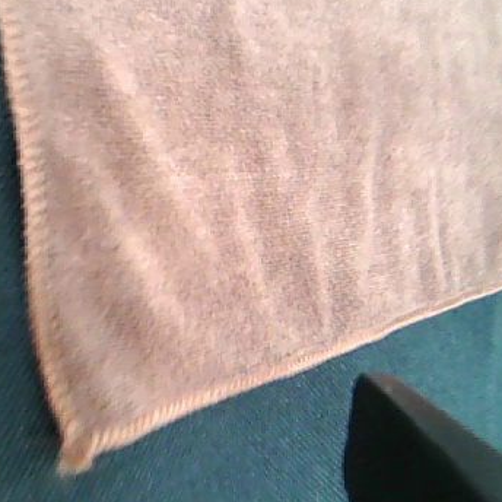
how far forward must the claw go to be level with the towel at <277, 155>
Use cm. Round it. 12cm.
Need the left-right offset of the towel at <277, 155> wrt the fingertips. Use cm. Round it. Right 4cm.
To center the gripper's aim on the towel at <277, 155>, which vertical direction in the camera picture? Up.
